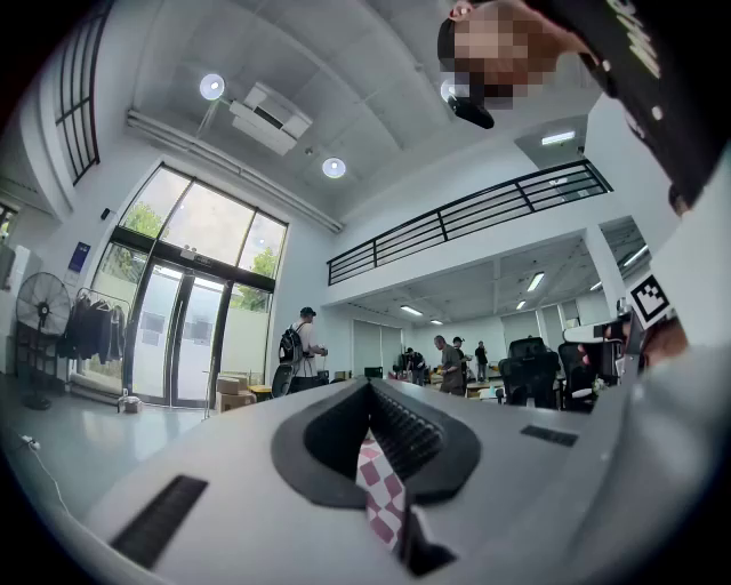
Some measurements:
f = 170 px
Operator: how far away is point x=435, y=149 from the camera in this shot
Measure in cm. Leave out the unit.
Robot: 319.8
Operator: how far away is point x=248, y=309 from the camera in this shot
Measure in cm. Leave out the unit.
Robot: 318.0
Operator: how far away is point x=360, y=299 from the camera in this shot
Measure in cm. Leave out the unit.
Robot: 475.4
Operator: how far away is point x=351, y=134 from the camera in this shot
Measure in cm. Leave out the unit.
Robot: 325.9
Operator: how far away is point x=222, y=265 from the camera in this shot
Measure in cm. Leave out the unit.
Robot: 283.3
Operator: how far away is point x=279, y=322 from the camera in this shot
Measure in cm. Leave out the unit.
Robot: 337.1
